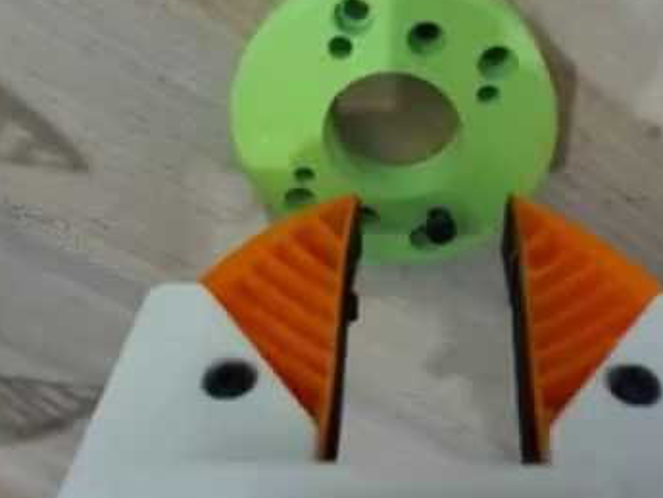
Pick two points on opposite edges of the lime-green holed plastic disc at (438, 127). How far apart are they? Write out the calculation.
Real span ~ 9.1 cm
Opposite edges: (254, 37), (540, 177)
Apparent span = sqrt((540 - 254)**2 + (177 - 37)**2) = 318 px
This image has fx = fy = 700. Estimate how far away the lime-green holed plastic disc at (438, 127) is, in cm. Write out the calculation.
Distance from the camera = focal length * real span / apparent span = 700 * 9.1 / 318 = 20.0 cm
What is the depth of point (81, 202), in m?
0.227
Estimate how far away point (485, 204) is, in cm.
21.1
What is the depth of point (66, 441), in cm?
29.1
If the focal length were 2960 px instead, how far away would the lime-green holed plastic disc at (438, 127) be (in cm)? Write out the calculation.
Distance from the camera = focal length * real span / apparent span = 2960 * 9.1 / 318 = 84.7 cm
